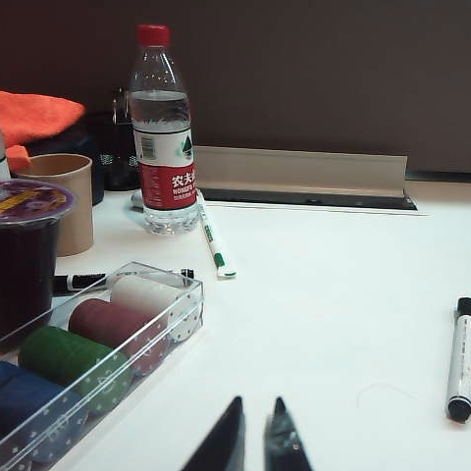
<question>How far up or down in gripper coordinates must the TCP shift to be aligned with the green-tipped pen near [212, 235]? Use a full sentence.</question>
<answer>The gripper's vertical error to the green-tipped pen near [212, 235], expressed in its own frame, is 174 mm down.</answer>
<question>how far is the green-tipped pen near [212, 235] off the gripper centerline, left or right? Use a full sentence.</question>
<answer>Taken left-right from the claw, the green-tipped pen near [212, 235] is located 99 mm to the left.</answer>
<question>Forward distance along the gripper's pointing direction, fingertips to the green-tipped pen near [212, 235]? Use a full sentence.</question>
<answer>Depth-wise, along the approach, the green-tipped pen near [212, 235] lies in front of the fingers by 393 mm.</answer>
